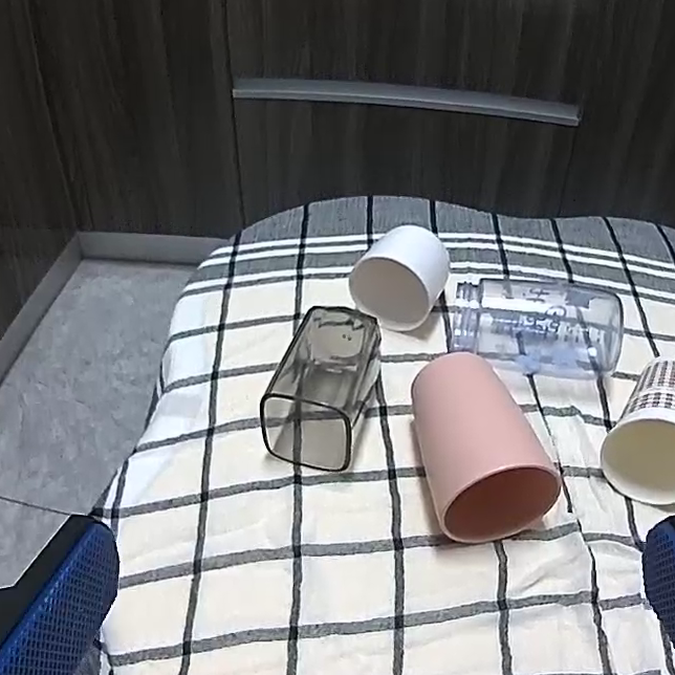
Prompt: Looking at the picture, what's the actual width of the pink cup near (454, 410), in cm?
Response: 6.7 centimeters

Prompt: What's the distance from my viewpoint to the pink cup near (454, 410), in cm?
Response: 37.9 centimeters

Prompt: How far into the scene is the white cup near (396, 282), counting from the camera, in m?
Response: 0.485 meters

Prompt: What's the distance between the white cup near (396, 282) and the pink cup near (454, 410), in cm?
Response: 13.9 centimeters

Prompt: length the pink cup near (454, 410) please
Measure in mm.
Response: 119 millimeters

